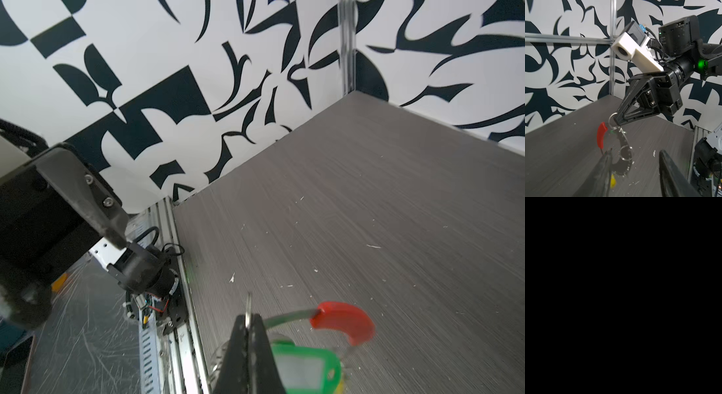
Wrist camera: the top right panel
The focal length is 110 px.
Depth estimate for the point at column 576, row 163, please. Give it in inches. I'd say 18.6 in.
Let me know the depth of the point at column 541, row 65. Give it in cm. Estimated at 58.7 cm.
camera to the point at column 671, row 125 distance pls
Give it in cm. That's 68.8 cm.
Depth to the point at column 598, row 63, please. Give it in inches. It's roughly 33.7 in from the lens.
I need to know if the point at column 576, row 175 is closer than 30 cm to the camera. no
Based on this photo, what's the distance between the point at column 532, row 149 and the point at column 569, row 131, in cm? approx 14.9 cm
